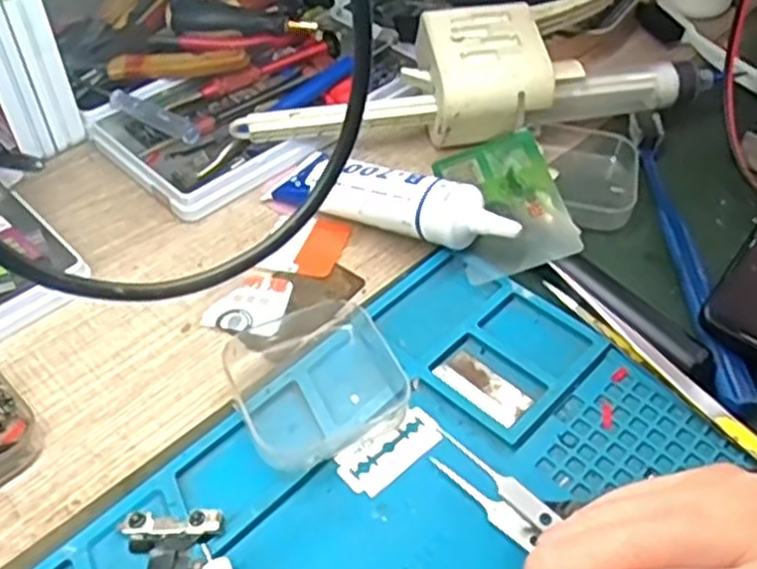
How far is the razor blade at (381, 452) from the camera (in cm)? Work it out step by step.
Edges: (345, 484), (431, 416)
Physical span ≈ 4.1 cm
Apparent span = √((431 − 345)² + (484 − 416)²) = 110 px
Focal length ≈ 790 px
Distance = focal length × physical span ÷ apparent span = 790 × 4.1 ÷ 110 = 29.4 cm
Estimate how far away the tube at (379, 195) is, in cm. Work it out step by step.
Edges: (294, 170), (520, 233)
Physical span ≈ 11.3 cm
Apparent span = √((520 − 294)² + (233 − 170)²) = 235 px
Distance = focal length × physical span ÷ apparent span = 790 × 11.3 ÷ 235 = 38.0 cm
